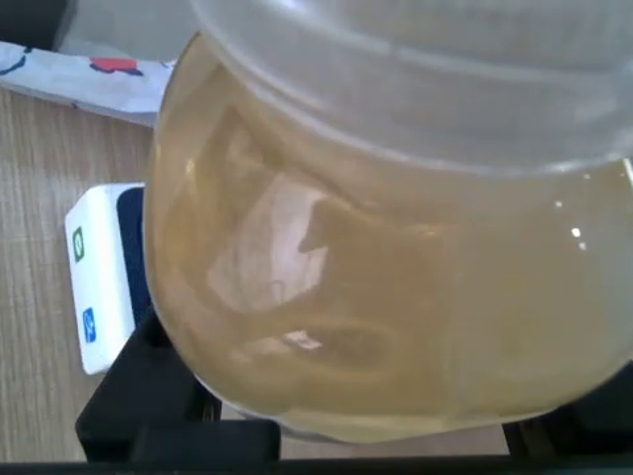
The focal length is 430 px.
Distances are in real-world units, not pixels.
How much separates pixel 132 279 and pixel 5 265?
77 mm

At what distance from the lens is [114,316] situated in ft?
0.659

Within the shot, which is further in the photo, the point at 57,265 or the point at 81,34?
the point at 81,34

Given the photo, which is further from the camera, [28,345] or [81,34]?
[81,34]

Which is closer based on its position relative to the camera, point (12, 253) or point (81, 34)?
point (12, 253)

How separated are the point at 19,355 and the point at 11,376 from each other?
1.0 centimetres

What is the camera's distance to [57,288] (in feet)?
0.778

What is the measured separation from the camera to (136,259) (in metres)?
0.213

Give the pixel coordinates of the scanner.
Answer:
(103, 297)

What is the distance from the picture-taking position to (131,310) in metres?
0.205

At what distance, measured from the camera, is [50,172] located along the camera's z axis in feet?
0.836

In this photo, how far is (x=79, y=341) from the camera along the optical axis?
0.224 m

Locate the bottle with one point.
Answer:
(416, 264)

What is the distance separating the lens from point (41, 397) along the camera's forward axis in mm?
217

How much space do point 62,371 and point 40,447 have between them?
0.037 m

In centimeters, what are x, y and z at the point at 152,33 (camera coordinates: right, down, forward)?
(-12.8, -15.9, 33.2)

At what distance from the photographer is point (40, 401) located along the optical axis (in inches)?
8.52

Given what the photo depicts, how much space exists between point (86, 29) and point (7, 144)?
0.108 m

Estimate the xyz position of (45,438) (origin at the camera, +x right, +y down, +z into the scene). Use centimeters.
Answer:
(-13.6, 10.1, 21.3)
